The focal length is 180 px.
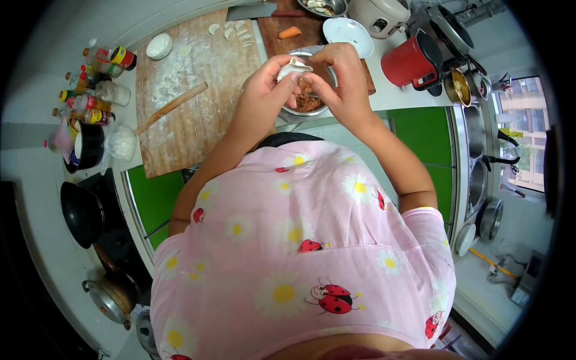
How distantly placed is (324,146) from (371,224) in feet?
0.607

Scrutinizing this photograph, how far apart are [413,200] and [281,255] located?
275mm

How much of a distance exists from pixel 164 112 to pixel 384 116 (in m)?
1.475

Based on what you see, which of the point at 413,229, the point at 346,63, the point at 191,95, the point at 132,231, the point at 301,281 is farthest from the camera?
the point at 132,231

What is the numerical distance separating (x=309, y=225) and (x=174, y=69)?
637mm

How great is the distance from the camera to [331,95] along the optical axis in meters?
0.211

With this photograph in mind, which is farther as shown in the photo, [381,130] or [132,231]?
[132,231]

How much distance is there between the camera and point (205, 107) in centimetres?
52.3

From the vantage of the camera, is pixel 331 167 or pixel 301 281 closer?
pixel 301 281

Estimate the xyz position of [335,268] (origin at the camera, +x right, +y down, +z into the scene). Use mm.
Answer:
(56, 95, 155)

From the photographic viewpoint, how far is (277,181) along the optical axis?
26.9 cm

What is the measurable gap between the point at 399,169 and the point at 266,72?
257mm

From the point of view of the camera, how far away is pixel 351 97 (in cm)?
20.1

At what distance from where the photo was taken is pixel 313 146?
0.346 metres

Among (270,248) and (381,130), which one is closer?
(270,248)

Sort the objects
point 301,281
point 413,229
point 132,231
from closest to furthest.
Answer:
point 301,281 → point 413,229 → point 132,231

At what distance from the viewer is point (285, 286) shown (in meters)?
0.147

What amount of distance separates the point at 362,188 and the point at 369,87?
47.3 cm

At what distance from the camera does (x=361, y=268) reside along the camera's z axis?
15.1cm

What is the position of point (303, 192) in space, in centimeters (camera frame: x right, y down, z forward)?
(3.6, 2.9, 25.8)

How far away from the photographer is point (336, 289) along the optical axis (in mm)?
135

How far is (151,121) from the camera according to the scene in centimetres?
49.0

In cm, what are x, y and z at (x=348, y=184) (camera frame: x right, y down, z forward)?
(9.9, 1.8, 24.4)
